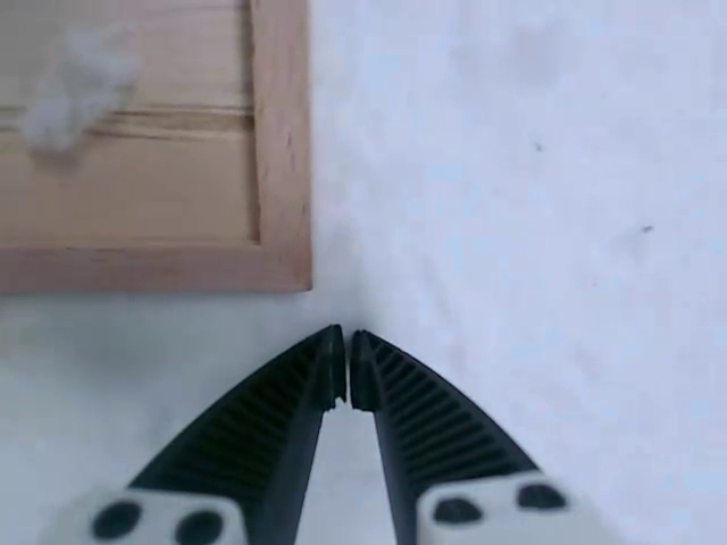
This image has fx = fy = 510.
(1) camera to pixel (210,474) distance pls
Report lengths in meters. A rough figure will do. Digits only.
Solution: 0.08
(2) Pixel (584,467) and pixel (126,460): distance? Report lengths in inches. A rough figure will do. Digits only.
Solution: 5
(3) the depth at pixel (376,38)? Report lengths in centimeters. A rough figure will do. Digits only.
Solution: 10
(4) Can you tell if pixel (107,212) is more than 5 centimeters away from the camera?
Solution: yes
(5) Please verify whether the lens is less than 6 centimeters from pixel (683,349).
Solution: no
